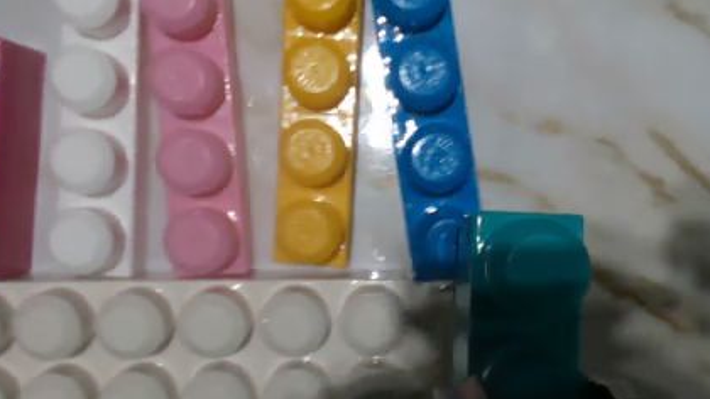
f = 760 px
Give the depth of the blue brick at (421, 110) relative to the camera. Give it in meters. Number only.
0.291
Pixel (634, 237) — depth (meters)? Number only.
0.333
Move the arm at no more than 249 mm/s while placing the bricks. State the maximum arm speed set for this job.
The maximum arm speed is 249 mm/s.
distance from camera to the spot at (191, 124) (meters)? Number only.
0.319
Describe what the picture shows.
Colourful studded toy building bricks in white, pink, yellow, blue and teal lie on a pale, marble-patterned surface.
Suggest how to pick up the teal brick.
Grip it firmly by its flat opposite sides and lift it straight up so it doesn't knock the neighbouring bricks.
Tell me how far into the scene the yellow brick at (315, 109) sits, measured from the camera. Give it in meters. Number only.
0.311
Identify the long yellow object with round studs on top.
It is a yellow toy building brick.
